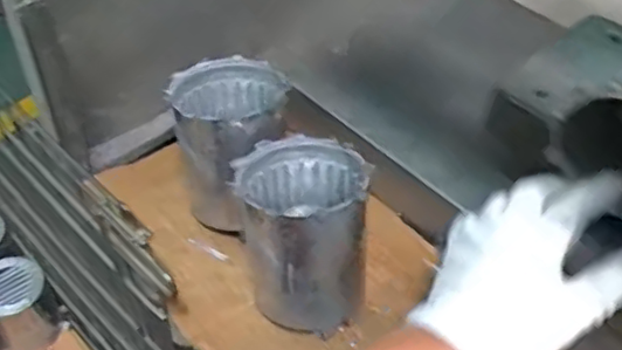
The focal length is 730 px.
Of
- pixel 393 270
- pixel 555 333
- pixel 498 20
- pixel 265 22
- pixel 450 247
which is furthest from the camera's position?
pixel 265 22

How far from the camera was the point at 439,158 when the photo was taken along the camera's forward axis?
0.616 meters

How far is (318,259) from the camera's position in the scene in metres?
0.504

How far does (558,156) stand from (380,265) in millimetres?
166

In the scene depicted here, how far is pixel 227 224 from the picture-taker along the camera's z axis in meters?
0.597

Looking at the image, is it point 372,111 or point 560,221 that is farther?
point 372,111

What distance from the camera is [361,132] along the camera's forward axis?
2.003ft

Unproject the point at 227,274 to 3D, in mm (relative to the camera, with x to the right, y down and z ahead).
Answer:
(-68, 81, 591)

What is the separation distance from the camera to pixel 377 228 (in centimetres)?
61.6

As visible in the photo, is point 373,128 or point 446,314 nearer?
point 446,314

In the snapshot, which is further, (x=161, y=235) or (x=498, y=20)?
(x=498, y=20)

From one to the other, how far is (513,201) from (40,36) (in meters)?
0.373

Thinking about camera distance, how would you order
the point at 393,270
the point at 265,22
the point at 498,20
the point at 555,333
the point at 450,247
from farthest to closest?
the point at 265,22 > the point at 498,20 > the point at 393,270 > the point at 450,247 > the point at 555,333

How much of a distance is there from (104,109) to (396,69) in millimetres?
275

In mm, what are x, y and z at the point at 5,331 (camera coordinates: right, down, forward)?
(-392, 201, 900)

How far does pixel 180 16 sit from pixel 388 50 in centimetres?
19.7

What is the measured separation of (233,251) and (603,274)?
0.296 meters

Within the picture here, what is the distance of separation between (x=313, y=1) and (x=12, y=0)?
36.7cm

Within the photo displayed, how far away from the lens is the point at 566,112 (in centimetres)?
48.1

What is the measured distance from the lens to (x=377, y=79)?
25.29 inches

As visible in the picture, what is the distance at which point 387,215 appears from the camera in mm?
627

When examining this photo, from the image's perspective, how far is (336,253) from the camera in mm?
510

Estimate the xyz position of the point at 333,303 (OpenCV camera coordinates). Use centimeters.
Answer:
(1.7, 9.7, 54.8)
